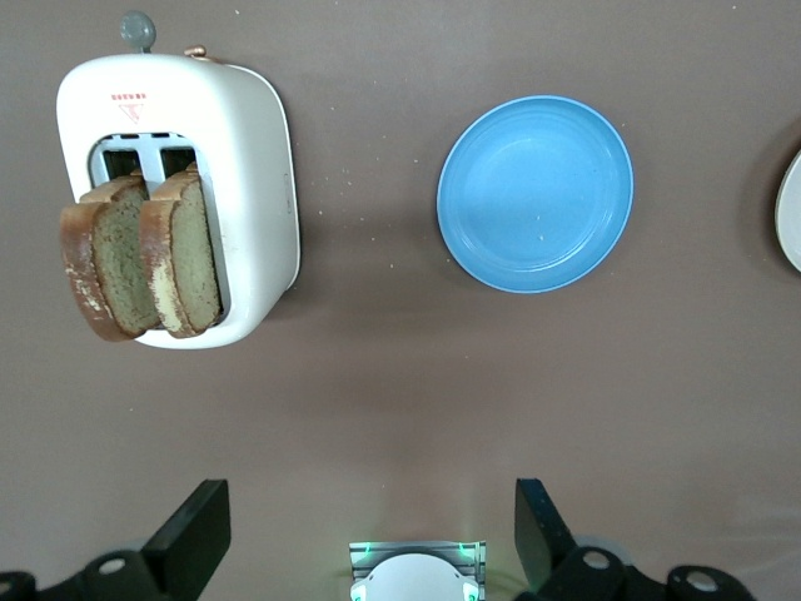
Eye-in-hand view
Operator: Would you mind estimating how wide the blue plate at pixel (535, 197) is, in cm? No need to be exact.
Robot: about 20 cm
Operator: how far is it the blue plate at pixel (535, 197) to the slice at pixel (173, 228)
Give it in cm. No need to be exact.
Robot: about 35 cm
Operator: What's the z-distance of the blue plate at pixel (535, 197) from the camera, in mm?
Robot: about 509 mm
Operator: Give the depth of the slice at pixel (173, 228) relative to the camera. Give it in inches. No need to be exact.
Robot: about 12 in
